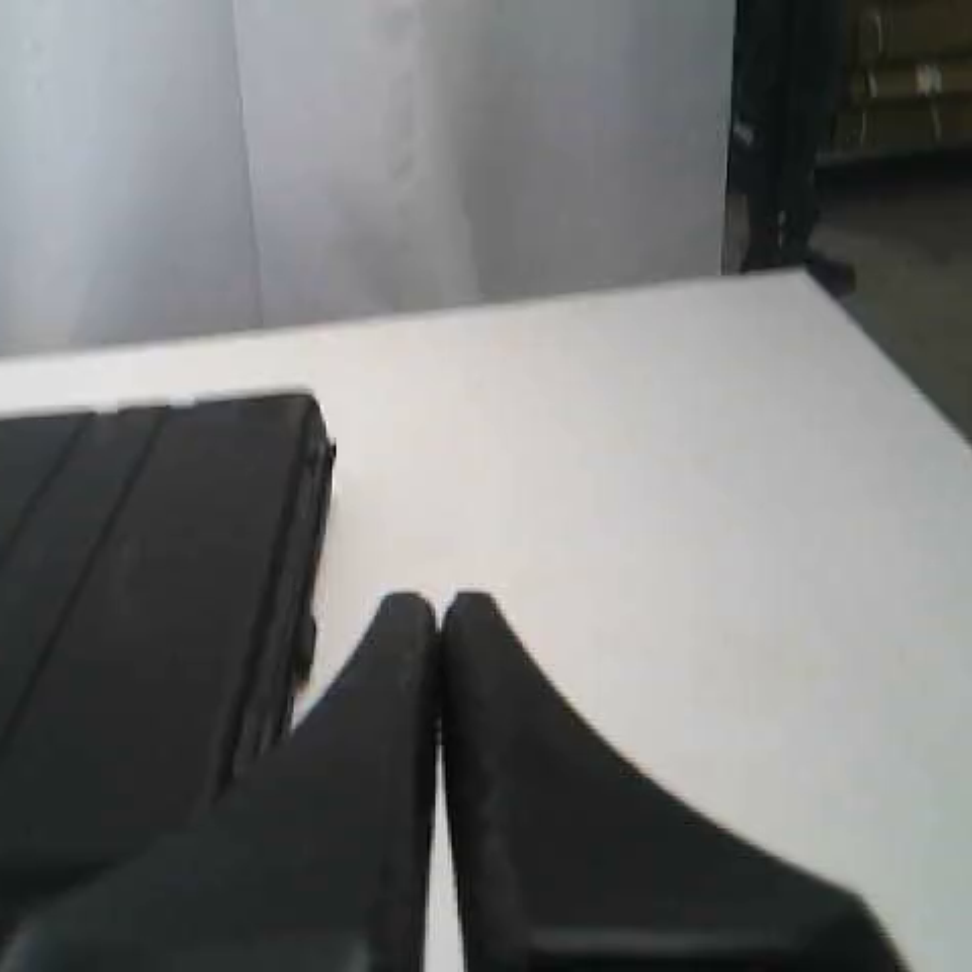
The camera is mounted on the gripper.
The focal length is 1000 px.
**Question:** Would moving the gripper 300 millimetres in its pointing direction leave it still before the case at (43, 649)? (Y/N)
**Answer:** N.

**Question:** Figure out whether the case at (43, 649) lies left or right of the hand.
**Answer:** Left.

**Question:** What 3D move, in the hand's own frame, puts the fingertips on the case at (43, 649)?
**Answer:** 132 millimetres to the left, 116 millimetres down, 205 millimetres forward.

